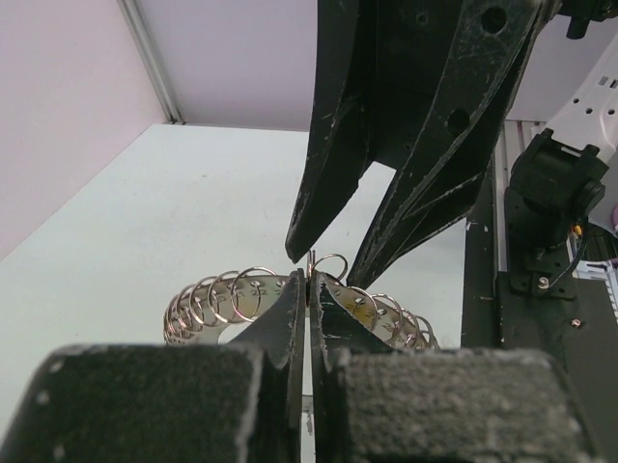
**Using depth, how far is the point at <353, 337> from the point at <351, 89>? Answer in a sentence.**
The direct distance between the point at <353, 337> and the point at <351, 89> works out to 11.5 centimetres.

**Which would the camera see as farther away: the point at <351, 89> or the point at <109, 122>? Answer in a sentence.**
Of the point at <351, 89> and the point at <109, 122>, the more remote from the camera is the point at <109, 122>.

**Please compute the straight-line distance between the point at <394, 214> and the point at <109, 122>. Answer in a sentence.**
distance from the point at <394, 214> to the point at <109, 122> is roughly 79.2 centimetres

**From the camera, how far is the point at <525, 191>? Answer in a sentence.**
The scene depth at the point at <525, 191> is 42.9 centimetres.

**Checking: how far is the point at <39, 149> from my camera right now? Answer in a sentence.**
In camera coordinates, the point at <39, 149> has a depth of 63.7 centimetres.

**Where along the depth axis is the point at <142, 340>, counting from the camera? Answer in a sentence.**
Looking through the camera, the point at <142, 340> is about 47.2 centimetres away.

